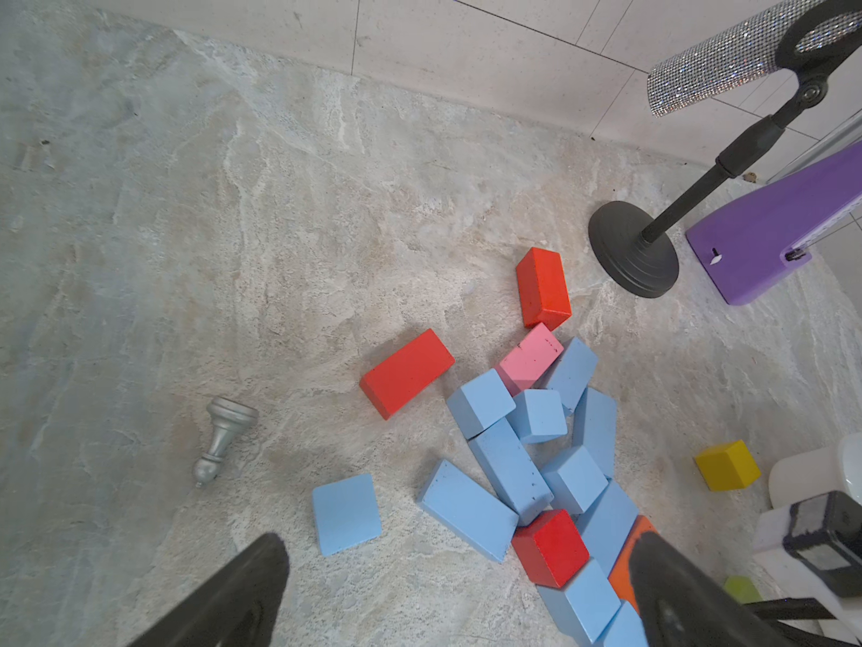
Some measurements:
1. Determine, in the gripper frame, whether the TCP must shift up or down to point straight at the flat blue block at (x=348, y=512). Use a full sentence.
For pointing at the flat blue block at (x=348, y=512), the required vertical shift in the gripper frame is down.
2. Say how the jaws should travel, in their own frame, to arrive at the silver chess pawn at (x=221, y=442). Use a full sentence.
The hand-frame displacement from the fingertips to the silver chess pawn at (x=221, y=442) is 122 mm left, 39 mm down and 80 mm forward.
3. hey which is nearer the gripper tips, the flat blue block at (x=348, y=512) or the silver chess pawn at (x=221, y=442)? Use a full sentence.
In the comparison of the flat blue block at (x=348, y=512) and the silver chess pawn at (x=221, y=442), the gripper's nearest is the flat blue block.
